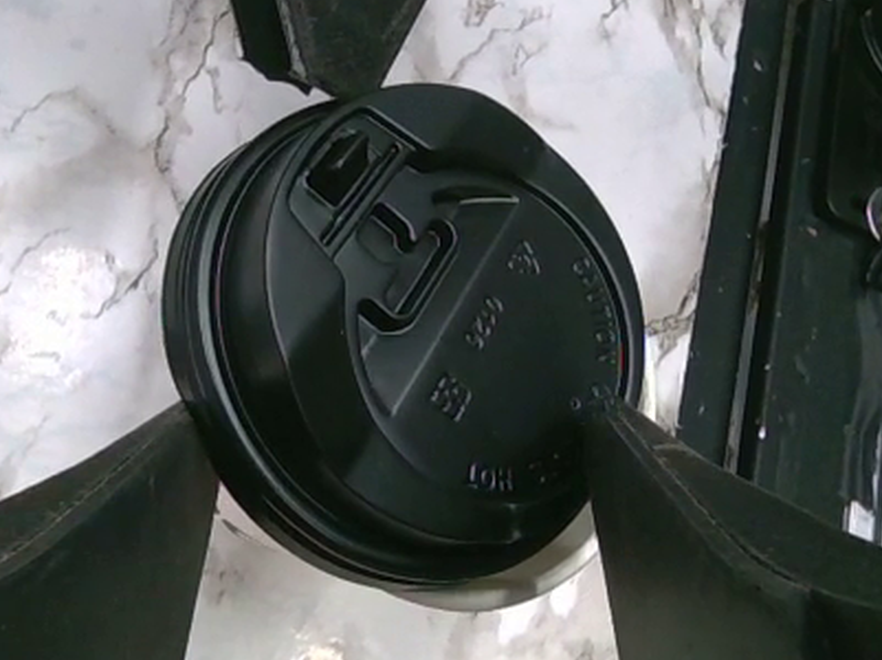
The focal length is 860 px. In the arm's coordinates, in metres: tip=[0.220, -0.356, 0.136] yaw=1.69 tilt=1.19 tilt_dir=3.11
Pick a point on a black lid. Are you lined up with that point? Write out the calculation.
Black lid: at (399, 293)
Spot straight below the gripper: (400, 418)
Offset right in the picture ≈ -0.005 m
Offset up in the picture ≈ 0.018 m
Picture right, in the arm's axes = (cos(yaw), sin(yaw)) = (cos(1.69), sin(1.69)) = (-0.119, 0.993)
Picture up, in the arm's axes = (-sin(yaw), cos(yaw)) = (-0.993, -0.119)
Move = offset right × picture right + offset up × picture up = -0.005 × (-0.119, 0.993) + 0.018 × (-0.993, -0.119) = (-0.017, -0.007) m
New position = tip + move = (0.220, -0.356) + (-0.017, -0.007) = (0.203, -0.363) m
Distance to move = √((-0.017)² + (-0.007)²) = 0.018 m
Lined up (within 0.02 m)? 0.018 < 0.02, so yes
